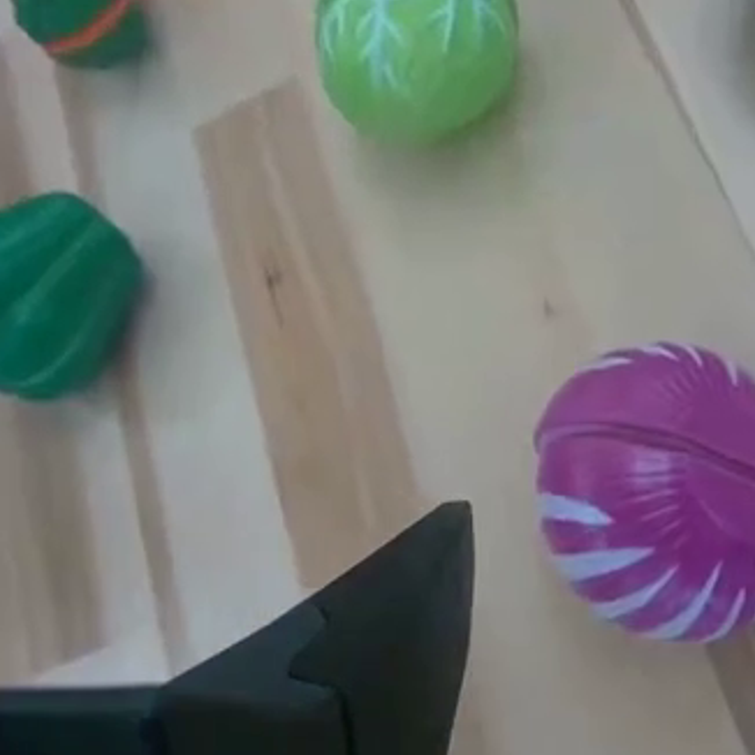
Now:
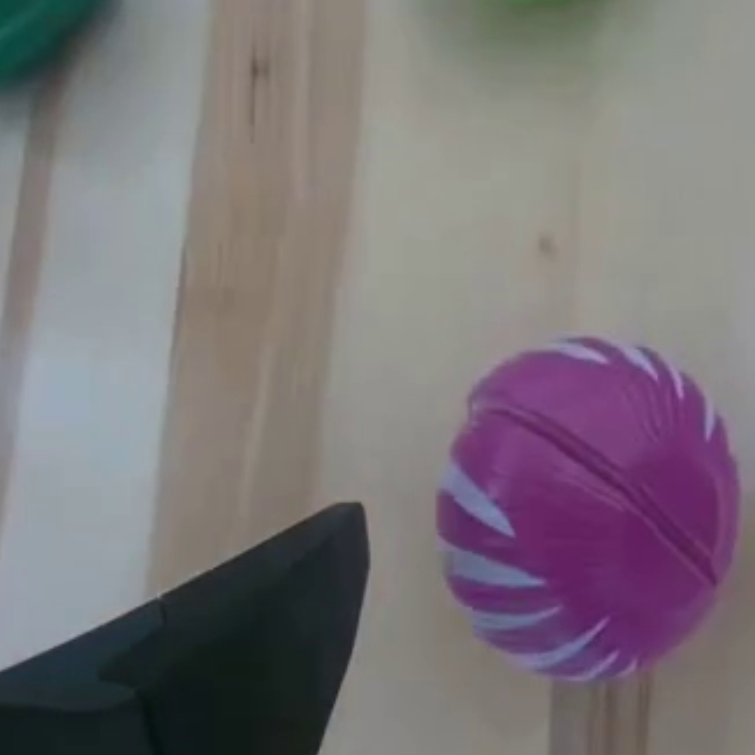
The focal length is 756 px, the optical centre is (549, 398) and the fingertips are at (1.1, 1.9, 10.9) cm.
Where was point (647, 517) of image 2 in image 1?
[718, 466]
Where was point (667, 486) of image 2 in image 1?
[723, 434]
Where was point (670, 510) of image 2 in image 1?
[735, 453]
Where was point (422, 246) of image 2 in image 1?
[451, 352]
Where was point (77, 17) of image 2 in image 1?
[123, 315]
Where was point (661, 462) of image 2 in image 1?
[708, 417]
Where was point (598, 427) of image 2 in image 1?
[646, 410]
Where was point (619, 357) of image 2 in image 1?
[640, 354]
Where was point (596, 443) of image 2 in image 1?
[650, 423]
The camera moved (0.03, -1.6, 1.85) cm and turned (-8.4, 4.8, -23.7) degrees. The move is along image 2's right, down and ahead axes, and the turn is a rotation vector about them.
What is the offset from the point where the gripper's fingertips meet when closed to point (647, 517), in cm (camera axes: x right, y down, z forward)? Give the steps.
Same point in image 1: (718, 466)
Lens distortion: small
Corrected for the turn = (718, 466) rotated by (8.4, -4.8, 23.7) degrees = (635, 406)
Parallax in y = 406 - 517 = -111 px
Pixels from centre = 406 - 398 = 8 px
Depth = (focal length * move down - pixels from centre * move ahead) / parallax = (756 * (-1.6) - 8 * 1.85) / (-111) = (-1209.6 - 14.8) / (-111) = -1224.4 / (-111) = 11.0 cm
Right of the camera = (x - centre x) * depth / focal length = (647 - 549) * 11.0 / 756 = 1.4 cm
Down from the camera = (y - centre y) * depth / focal length = (517 - 398) * 11.0 / 756 = 1.7 cm
From the fingertips = (right, down, depth) - fingertips = (1.4, 1.7, 11.0) - (1.1, 1.9, 10.9) = (0.3, -0.2, 0.1) cm
Between the fingers? yes
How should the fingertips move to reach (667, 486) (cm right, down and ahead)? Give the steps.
Same point in image 1: (723, 434)
Lens distortion: small
Corrected for the turn = (723, 434) rotated by (8.4, -4.8, 23.7) degrees = (653, 379)
Parallax in y = 379 - 486 = -107 px
Pixels from centre = 379 - 398 = -19 px
Depth = (focal length * move down - pixels from centre * move ahead) / parallax = (756 * (-1.6) - (-19) * 1.85) / (-107) = (-1209.6 - (-35.15)) / (-107) = -1174.45 / (-107) = 11.0 cm
Right of the camera = (x - centre x) * depth / focal length = (667 - 549) * 11.0 / 756 = 1.7 cm
Down from the camera = (y - centre y) * depth / focal length = (486 - 398) * 11.0 / 756 = 1.3 cm
From the fingertips = (right, down, depth) - fingertips = (1.7, 1.3, 11.0) - (1.1, 1.9, 10.9) = (0.6, -0.6, 0.1) cm
Between the fingers? yes
